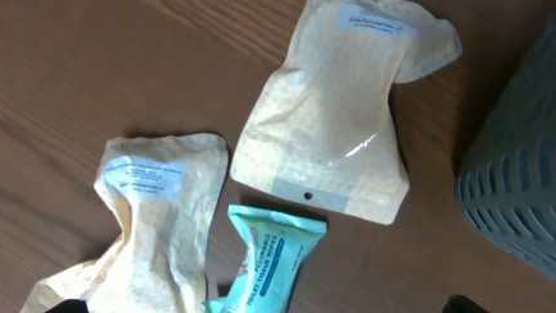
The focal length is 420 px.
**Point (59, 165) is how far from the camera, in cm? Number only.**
40.3

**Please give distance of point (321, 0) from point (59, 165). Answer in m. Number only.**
0.303

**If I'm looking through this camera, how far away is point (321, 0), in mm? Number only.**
398

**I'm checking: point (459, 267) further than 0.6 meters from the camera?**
no

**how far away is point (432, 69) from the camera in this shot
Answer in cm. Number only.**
37.8

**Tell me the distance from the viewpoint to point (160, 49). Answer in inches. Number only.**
16.6

